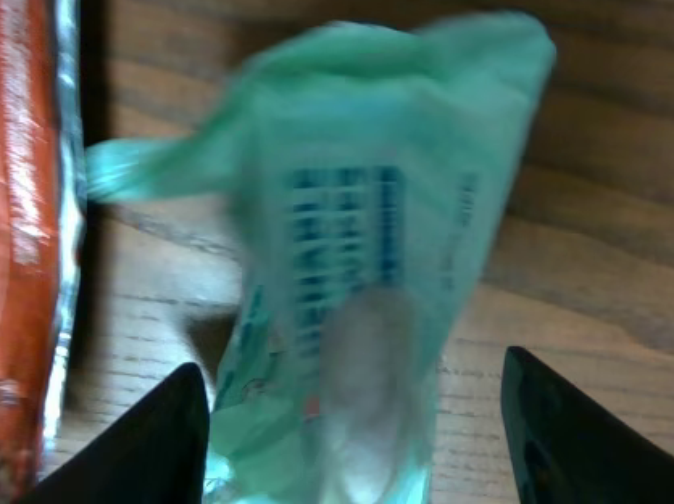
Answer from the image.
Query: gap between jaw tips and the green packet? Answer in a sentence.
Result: Measured at the fingertips, my distance to the green packet is 1.9 inches.
